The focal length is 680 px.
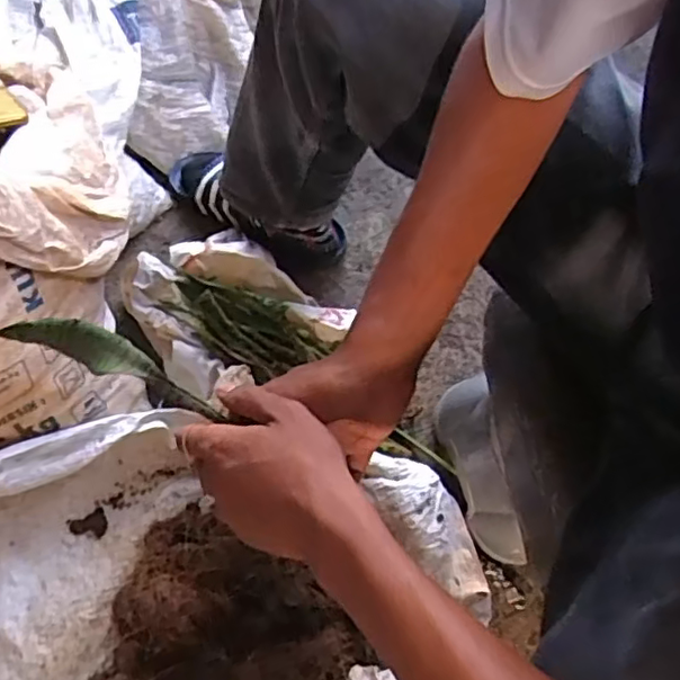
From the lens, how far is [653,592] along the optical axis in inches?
16.18

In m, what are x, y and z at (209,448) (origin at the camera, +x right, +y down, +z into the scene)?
(-0.077, 0.064, 0.402)

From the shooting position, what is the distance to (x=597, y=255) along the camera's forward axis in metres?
0.520

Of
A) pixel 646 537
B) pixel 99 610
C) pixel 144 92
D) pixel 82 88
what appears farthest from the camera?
pixel 144 92

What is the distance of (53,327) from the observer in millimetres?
540

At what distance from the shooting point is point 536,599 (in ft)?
2.514

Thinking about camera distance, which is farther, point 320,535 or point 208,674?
point 208,674

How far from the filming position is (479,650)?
0.982 ft

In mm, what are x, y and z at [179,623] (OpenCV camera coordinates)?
(-155, 272, 659)

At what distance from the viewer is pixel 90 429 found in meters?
0.733

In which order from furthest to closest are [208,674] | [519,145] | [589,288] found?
1. [208,674]
2. [589,288]
3. [519,145]

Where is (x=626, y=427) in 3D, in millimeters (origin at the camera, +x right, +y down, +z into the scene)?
(219, 67, 529)

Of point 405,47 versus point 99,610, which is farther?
point 99,610

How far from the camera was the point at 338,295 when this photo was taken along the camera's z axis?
89.5 centimetres

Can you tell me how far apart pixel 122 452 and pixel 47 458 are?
94 mm

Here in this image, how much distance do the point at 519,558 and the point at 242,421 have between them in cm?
46.6

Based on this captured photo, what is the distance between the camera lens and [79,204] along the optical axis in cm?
71.2

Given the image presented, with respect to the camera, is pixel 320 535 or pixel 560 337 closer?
pixel 320 535

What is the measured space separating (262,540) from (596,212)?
0.328 m

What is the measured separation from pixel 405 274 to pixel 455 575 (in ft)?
1.470

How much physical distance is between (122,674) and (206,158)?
2.074 feet

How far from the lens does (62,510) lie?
0.760 metres

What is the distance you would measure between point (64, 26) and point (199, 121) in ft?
0.669
